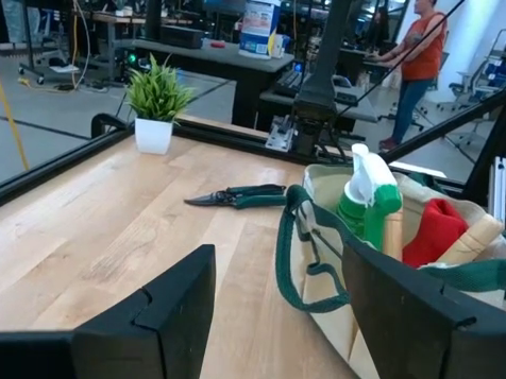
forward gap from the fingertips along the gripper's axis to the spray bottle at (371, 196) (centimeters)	12.4
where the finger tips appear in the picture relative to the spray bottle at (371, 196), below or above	below
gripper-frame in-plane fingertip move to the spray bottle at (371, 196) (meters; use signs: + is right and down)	+0.076, +0.026
